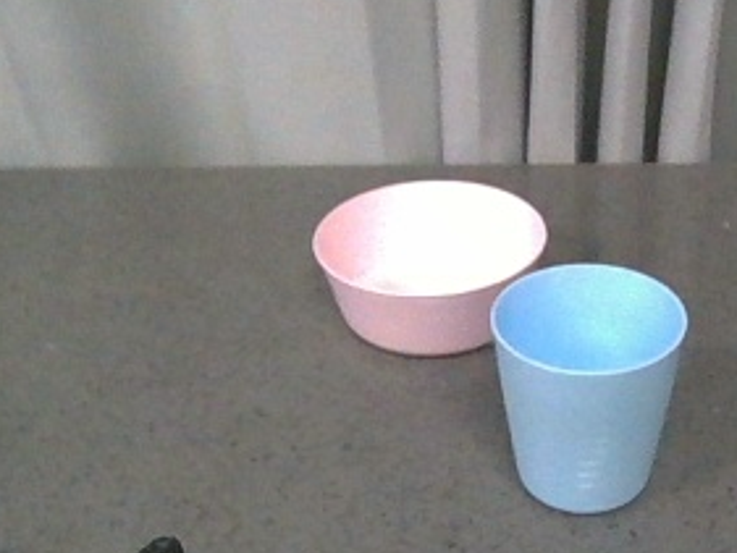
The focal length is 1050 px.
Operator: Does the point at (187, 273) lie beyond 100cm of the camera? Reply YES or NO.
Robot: NO.
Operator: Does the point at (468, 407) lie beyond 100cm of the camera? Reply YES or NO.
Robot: NO.
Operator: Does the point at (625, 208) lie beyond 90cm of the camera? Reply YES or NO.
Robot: NO.
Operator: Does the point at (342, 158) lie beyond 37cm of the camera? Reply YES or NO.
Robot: YES.
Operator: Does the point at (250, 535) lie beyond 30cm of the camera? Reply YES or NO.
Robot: YES.
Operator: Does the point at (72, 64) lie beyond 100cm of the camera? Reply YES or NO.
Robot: NO.
